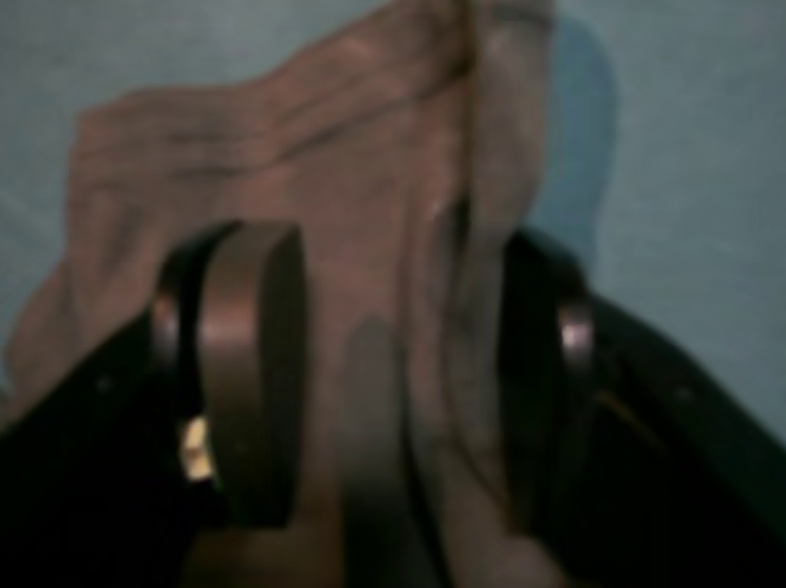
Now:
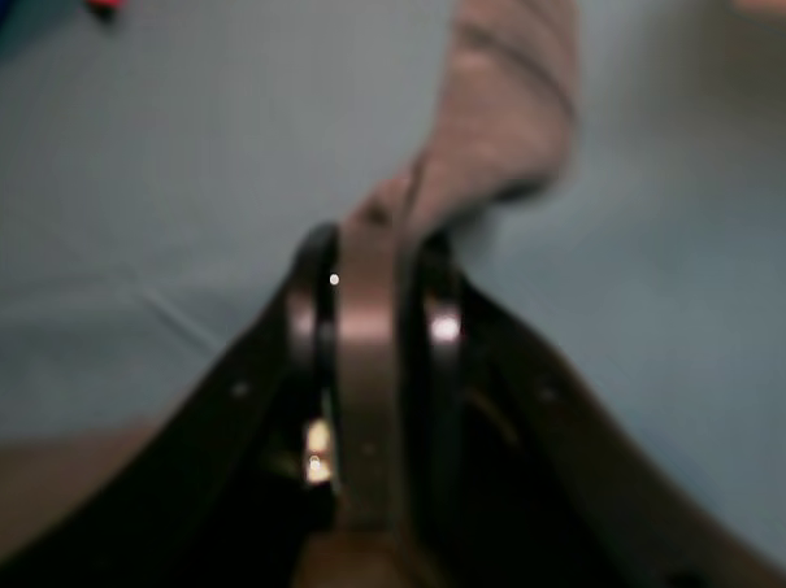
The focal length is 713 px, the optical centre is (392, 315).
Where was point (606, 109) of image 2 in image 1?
out of view
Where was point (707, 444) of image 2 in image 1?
out of view
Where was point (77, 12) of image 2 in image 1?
out of view
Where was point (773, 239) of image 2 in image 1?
out of view
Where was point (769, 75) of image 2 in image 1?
out of view
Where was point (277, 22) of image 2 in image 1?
out of view
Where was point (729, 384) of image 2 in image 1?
out of view
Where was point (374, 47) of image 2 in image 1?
out of view
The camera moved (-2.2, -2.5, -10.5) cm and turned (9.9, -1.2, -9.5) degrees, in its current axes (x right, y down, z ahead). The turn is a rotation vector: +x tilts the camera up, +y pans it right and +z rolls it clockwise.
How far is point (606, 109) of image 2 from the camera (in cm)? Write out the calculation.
Match in image 1: out of view, so can't triangulate
Depth ≈ 21.1 cm
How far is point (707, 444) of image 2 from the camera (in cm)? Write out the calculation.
Match in image 1: out of view, so can't triangulate
Depth ≈ 18.5 cm
